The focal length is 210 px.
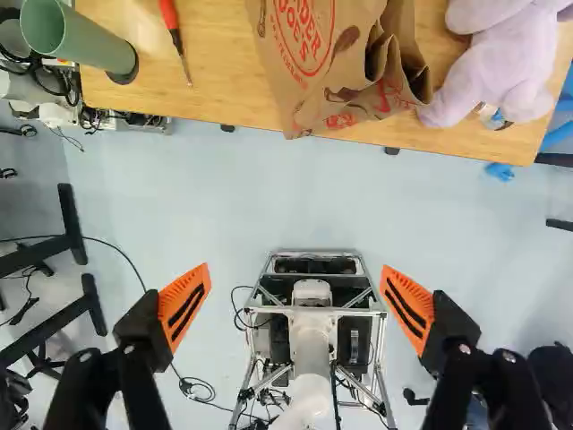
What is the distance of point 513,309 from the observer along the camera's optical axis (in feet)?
4.494

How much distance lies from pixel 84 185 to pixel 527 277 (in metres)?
2.849

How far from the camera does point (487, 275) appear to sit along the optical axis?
1308 mm

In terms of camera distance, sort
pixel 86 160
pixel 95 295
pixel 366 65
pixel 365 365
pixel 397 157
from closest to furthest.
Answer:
pixel 366 65
pixel 365 365
pixel 397 157
pixel 86 160
pixel 95 295

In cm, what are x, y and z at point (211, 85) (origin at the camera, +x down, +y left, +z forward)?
(-31.0, 18.5, 47.4)

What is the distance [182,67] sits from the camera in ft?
1.533

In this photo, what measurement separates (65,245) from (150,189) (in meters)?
0.727

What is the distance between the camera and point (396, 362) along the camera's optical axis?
1.590m

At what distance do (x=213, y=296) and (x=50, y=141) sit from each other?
139.4cm

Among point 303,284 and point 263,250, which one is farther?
point 263,250

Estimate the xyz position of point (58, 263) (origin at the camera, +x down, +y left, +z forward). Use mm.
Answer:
(303, 1806, 1591)

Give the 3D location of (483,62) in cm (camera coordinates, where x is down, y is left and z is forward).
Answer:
(-26.3, -30.7, 33.3)

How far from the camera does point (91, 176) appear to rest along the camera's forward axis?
131.0 cm

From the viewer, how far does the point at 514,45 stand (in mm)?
304

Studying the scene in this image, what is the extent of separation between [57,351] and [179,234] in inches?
76.33

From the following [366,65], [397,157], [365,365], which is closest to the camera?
[366,65]

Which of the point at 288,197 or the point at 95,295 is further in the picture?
the point at 95,295

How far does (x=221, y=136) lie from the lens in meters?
1.169

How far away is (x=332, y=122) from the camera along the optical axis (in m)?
0.428

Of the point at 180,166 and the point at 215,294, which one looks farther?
the point at 215,294

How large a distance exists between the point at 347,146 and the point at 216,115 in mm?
811

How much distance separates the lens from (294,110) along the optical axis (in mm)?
391

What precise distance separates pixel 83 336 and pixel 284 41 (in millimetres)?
2649
